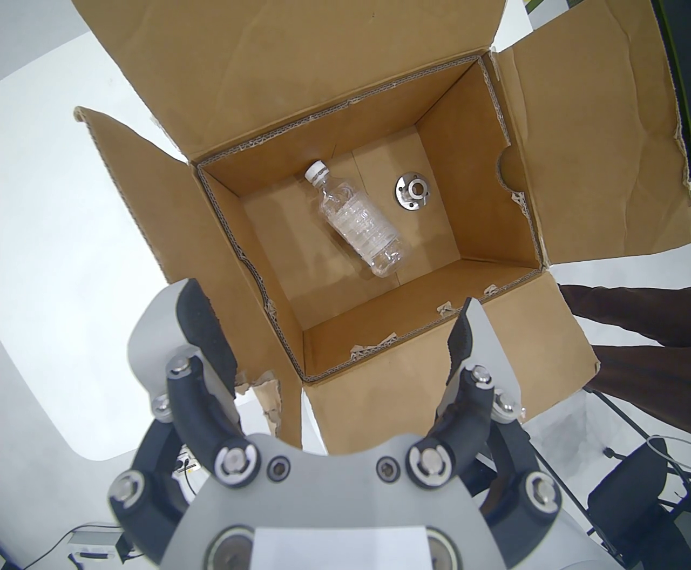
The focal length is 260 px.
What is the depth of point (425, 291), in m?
0.357
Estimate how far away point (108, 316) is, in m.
0.374
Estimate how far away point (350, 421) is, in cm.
25.3
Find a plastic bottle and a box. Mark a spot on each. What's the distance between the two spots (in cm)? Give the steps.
Plastic bottle: at (355, 226), depth ≈ 36.0 cm
Box: at (410, 377), depth ≈ 25.9 cm
Offset across the image ≈ 18.2 cm
Depth offset = 36.0 − 25.9 = 10.1 cm
Total distance = √(offset across the image² + depth offset²) = √(18.2² + 10.1²) = 20.8 cm
